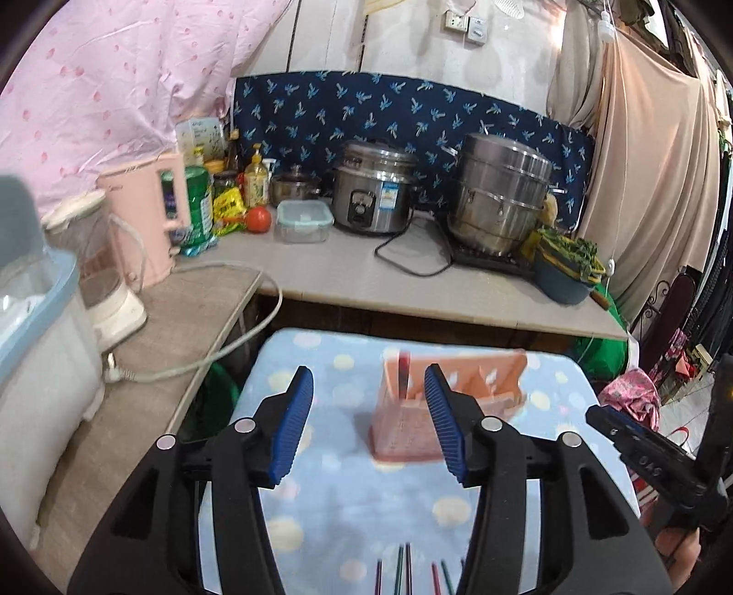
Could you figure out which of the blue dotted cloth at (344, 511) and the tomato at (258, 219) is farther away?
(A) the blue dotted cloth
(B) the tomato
(B) the tomato
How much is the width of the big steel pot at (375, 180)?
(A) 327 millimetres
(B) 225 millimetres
(B) 225 millimetres
